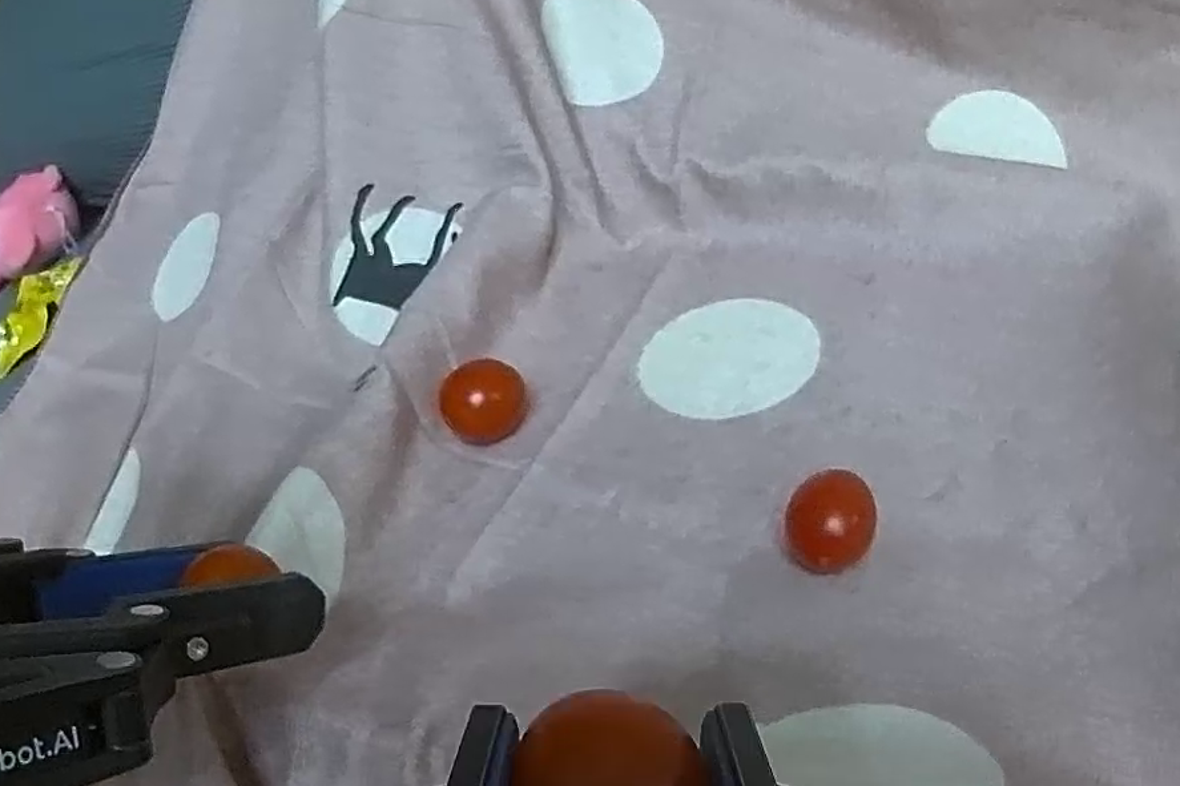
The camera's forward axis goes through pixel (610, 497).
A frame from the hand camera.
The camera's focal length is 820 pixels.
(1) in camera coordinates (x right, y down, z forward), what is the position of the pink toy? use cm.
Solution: (-53.9, -25.7, 56.2)
